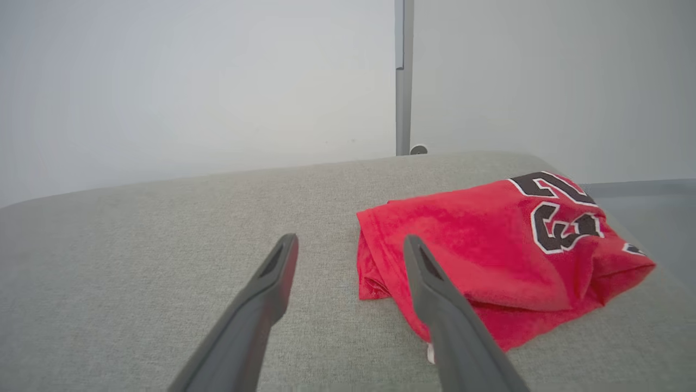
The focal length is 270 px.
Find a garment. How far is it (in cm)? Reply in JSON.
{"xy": [535, 259], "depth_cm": 20.3}
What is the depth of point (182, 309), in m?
0.24
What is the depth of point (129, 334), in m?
0.23
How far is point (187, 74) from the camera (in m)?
0.57
